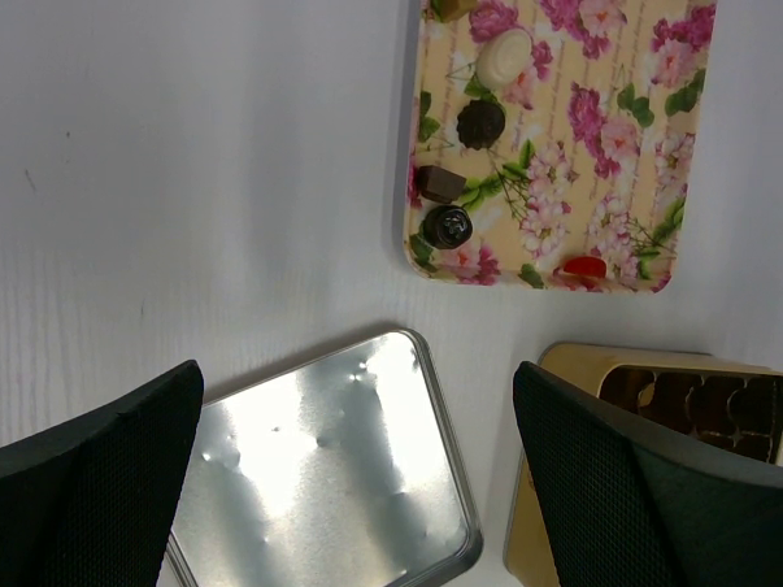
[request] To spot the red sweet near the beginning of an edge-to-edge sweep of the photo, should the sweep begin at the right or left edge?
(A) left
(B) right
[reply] (B) right
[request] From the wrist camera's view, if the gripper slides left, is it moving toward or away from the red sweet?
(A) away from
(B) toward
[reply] (A) away from
